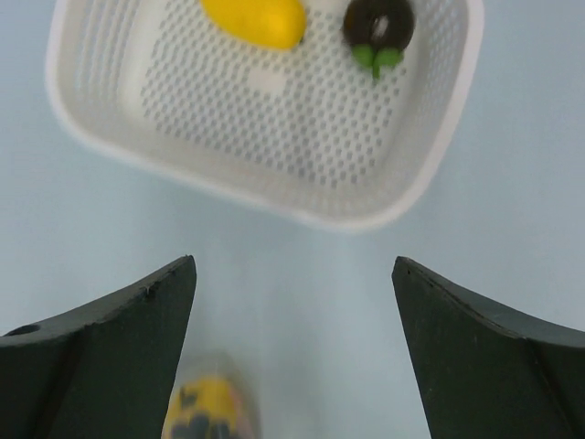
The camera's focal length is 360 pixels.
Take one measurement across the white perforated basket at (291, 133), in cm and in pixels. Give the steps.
Real size: about 34.7 cm
Edge pixels: (56, 114), (460, 114)
Apparent size = 460 - 56 = 404 px
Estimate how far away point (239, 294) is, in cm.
39.9
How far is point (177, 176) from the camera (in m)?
0.32
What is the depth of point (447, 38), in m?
0.29
